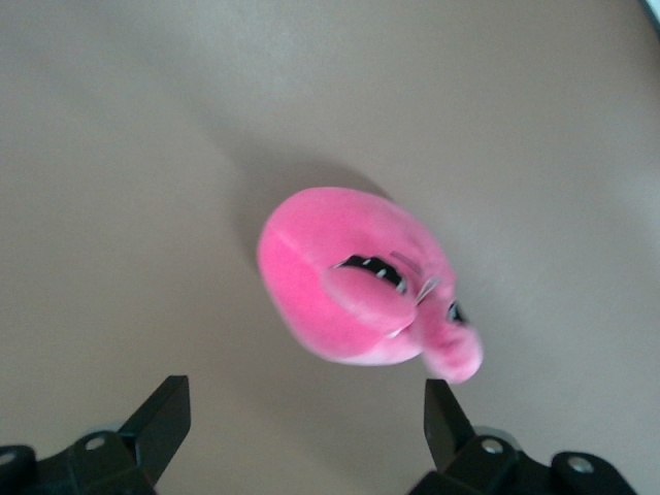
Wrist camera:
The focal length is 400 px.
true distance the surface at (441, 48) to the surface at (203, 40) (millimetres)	219
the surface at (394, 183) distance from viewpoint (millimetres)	396
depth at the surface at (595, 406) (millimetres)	479
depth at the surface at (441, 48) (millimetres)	367
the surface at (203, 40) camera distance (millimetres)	363
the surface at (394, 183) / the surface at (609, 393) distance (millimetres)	370
